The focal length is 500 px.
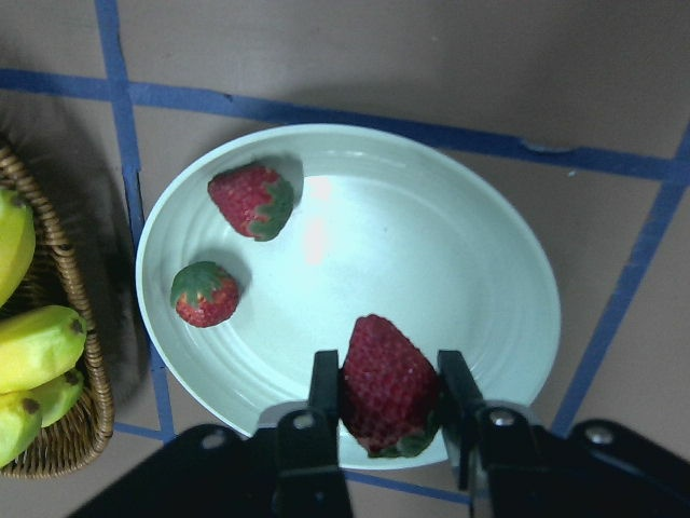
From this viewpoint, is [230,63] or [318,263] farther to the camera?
[318,263]

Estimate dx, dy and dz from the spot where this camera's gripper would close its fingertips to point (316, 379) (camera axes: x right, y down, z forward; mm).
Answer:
(-21, -6, -25)

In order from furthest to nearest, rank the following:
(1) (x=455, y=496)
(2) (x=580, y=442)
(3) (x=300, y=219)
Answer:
(1) (x=455, y=496), (3) (x=300, y=219), (2) (x=580, y=442)

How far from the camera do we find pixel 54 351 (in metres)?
0.225

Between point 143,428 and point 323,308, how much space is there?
18.0cm

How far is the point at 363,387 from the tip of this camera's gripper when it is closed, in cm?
2.2

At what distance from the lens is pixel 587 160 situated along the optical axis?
0.205 m

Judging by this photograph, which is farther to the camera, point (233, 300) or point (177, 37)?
point (233, 300)

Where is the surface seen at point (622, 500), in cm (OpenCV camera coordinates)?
(5.1, 4.6, 9.4)

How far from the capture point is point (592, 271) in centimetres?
22.9

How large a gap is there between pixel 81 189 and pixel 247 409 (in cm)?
14.5

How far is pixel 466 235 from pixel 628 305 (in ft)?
0.289

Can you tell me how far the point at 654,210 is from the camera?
0.211m

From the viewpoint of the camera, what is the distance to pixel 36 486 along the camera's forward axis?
1.338 feet

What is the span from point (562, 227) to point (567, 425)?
0.125 meters

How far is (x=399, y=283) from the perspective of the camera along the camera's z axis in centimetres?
24.1

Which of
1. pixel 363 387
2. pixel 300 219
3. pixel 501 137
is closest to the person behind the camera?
pixel 363 387

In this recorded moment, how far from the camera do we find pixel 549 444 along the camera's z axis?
10.7 cm

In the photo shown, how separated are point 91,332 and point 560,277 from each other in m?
0.228

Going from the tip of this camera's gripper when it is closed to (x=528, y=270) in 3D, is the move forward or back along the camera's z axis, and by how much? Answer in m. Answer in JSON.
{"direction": "forward", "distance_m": 0.055}

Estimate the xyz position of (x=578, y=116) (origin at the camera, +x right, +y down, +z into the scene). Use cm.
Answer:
(8.8, -5.5, 19.7)

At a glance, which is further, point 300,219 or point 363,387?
point 300,219

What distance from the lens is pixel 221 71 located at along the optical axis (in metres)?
0.210

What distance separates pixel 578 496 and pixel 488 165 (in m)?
0.144

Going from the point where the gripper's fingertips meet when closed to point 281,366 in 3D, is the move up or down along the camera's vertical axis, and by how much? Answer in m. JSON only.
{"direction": "down", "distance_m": 0.022}

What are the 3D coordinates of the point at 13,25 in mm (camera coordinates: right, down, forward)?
(-146, -99, 214)

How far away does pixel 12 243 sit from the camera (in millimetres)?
202
